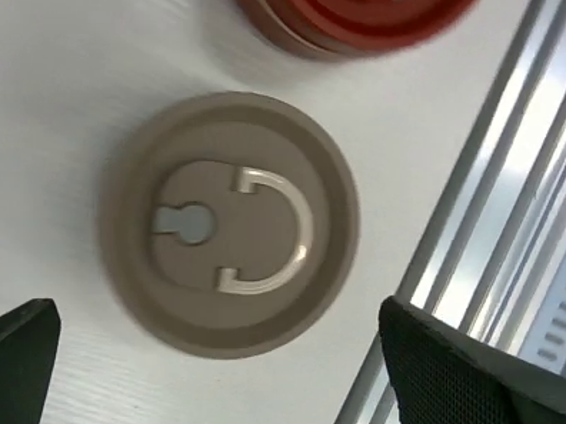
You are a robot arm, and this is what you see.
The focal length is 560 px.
How far in front of the end effector tip, along its axis, is the curved handle seen at (249, 176)?
[A] 9.1 cm [B] 39.3 cm [C] 4.4 cm [D] 18.9 cm
A
Are my finger tips less than 4.4 cm off from the lid seen at (229, 219)?
[A] Yes [B] No
B
lateral offset of the curved handle seen at (249, 176) from the gripper fingers? I need it in centimeters.
right by 1.5 cm
